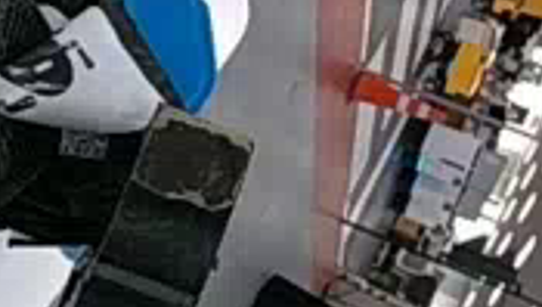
Q1. Does the surface at (274, 237) appear closer to the camera than the surface at (311, 17) in this picture? Reply YES or NO.
A1. NO

Q2. How far from the camera would you say the surface at (472, 234) is?
A2. roughly 31.7 feet

Q3. Out of the surface at (301, 190) and the surface at (357, 125), which one is the farther away?
A3. the surface at (357, 125)

Q4. How far into the scene is the surface at (373, 54), counting from the camera?
A4. roughly 17.9 feet

Q5. Please verify whether the lens is less than 40 feet from the surface at (363, 134). Reply YES or NO.
A5. YES

